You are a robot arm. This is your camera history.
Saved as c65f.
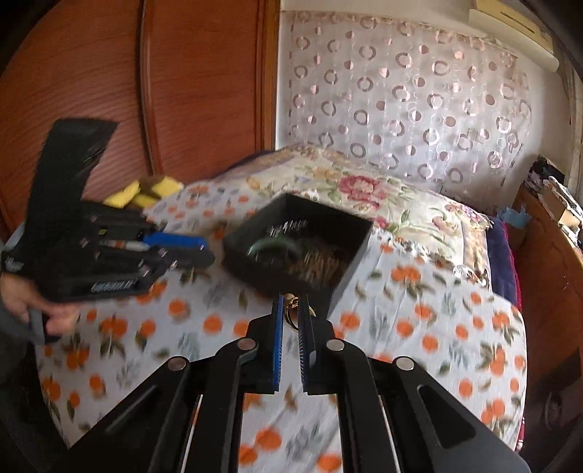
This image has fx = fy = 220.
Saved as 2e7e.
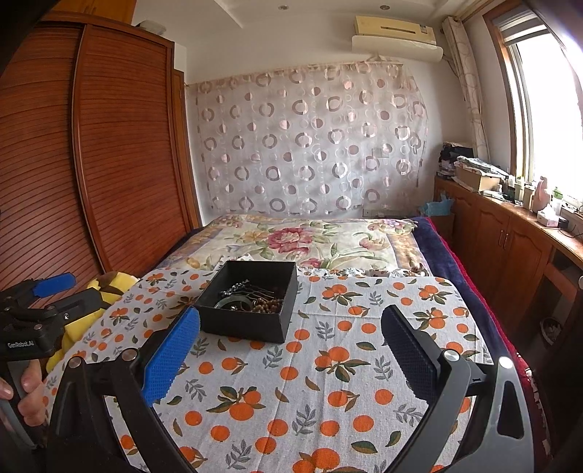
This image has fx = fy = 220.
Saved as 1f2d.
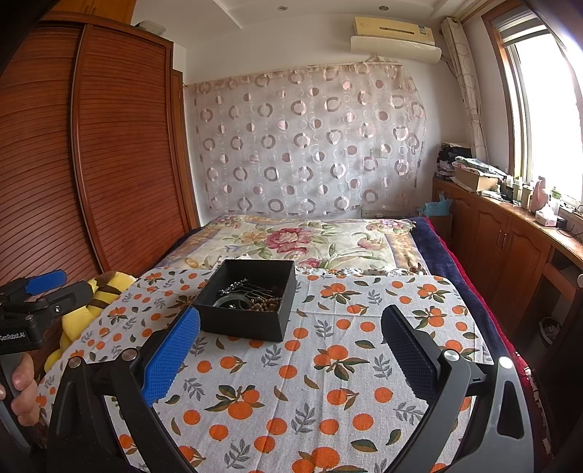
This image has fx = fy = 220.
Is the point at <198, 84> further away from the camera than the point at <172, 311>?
yes
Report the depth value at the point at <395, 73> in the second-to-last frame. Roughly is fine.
The image puts the point at <395, 73> in the second-to-last frame at a depth of 146 cm.
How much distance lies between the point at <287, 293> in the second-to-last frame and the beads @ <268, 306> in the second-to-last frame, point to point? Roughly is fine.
From the point at <287, 293> in the second-to-last frame to the beads @ <268, 306> in the second-to-last frame it is 4 cm.
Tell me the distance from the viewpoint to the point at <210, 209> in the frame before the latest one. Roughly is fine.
The distance from the camera to the point at <210, 209> in the frame before the latest one comes out to 238 cm.
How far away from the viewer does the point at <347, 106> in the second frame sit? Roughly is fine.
The point at <347, 106> in the second frame appears at a camera distance of 171 cm.
